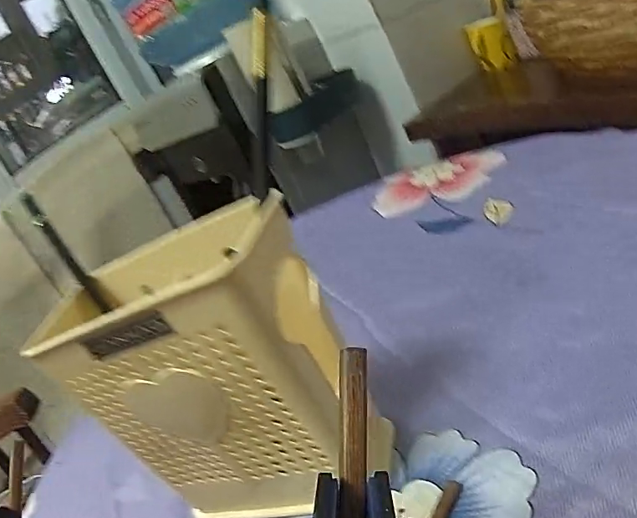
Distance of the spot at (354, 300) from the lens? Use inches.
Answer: 16.8 inches
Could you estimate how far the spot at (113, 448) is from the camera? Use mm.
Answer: 405 millimeters
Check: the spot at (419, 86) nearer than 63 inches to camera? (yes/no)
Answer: yes
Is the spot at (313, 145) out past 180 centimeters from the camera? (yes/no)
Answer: no
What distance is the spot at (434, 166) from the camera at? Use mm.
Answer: 602 millimeters
